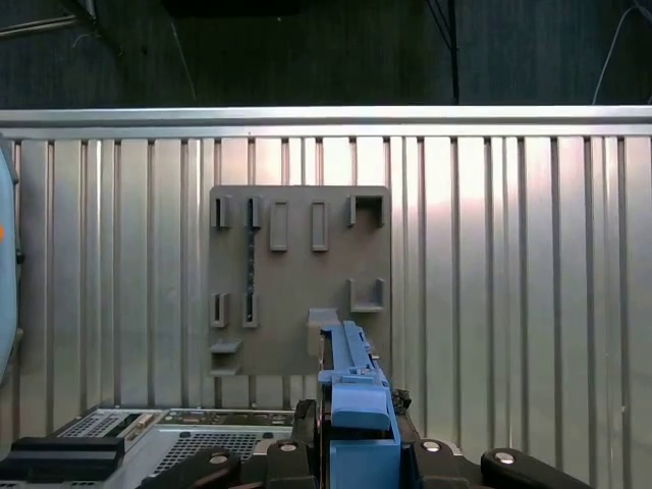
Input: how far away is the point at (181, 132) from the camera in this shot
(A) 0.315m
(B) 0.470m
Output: B
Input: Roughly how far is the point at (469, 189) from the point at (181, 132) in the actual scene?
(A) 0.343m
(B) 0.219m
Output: A
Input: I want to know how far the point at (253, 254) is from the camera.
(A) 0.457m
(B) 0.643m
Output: A
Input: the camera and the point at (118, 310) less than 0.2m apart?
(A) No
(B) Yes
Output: A
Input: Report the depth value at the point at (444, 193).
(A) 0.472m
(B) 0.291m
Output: A
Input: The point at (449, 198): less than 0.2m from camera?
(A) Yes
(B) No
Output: B
